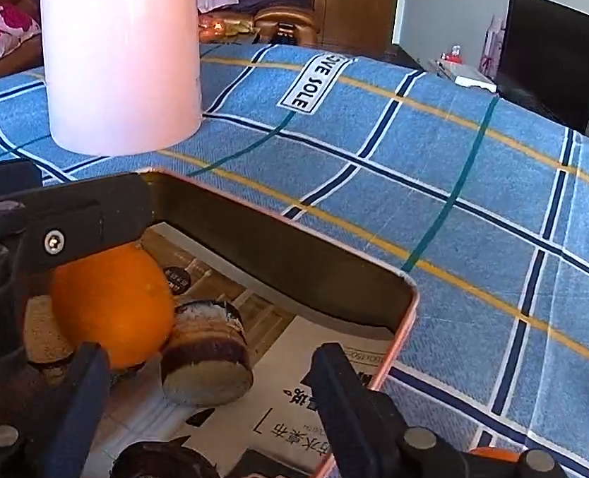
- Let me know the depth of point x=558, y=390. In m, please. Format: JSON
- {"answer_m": 0.185}
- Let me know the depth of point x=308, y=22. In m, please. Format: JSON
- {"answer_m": 2.987}
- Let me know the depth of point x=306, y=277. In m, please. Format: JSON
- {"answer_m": 0.200}
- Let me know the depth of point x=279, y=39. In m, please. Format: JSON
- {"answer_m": 2.947}
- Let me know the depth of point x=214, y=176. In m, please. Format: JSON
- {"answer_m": 0.298}
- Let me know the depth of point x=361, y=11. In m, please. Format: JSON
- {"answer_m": 3.877}
